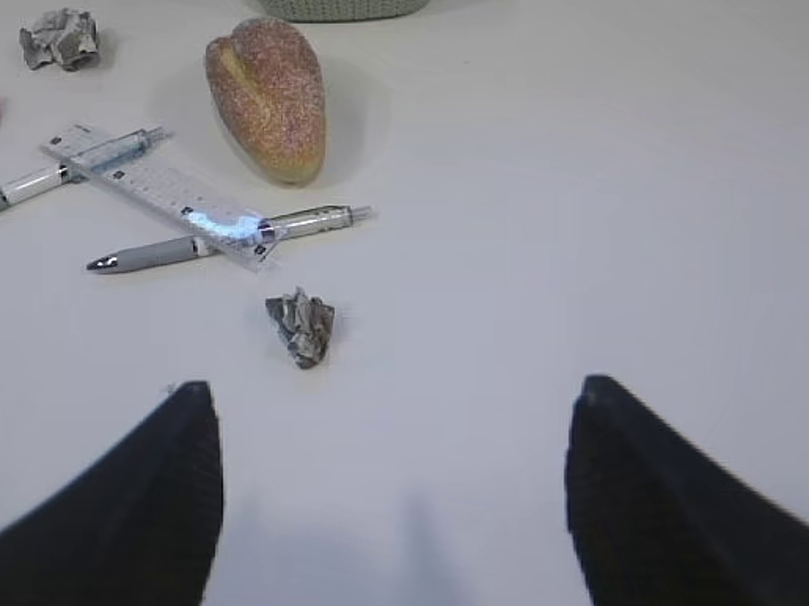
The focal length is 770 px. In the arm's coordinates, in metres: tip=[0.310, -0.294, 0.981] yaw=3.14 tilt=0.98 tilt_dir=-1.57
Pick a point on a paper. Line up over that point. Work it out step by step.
Paper: pixel (303, 327)
Going straight down, the gripper lands at: (390, 592)
Error right in the picture ≈ -0.038 m
Error up in the picture ≈ 0.113 m
Picture right, in the arm's axes = (cos(yaw), sin(yaw)) = (cos(3.14), sin(3.14)) = (-1.000, 0.002)
Picture up, in the arm's axes = (-sin(yaw), cos(yaw)) = (-0.002, -1.000)
Move = error right * picture right + error up * picture up = -0.038 * (-1.000, 0.002) + 0.113 * (-0.002, -1.000) = (0.038, -0.113) m
New position = tip + move = (0.310, -0.294) + (0.038, -0.113) = (0.348, -0.407) m
Length of the move = sqrt(0.038^2 + (-0.113)^2) = 0.119 m
Already lined up (within 0.02 m)? 0.119 >= 0.02, so no
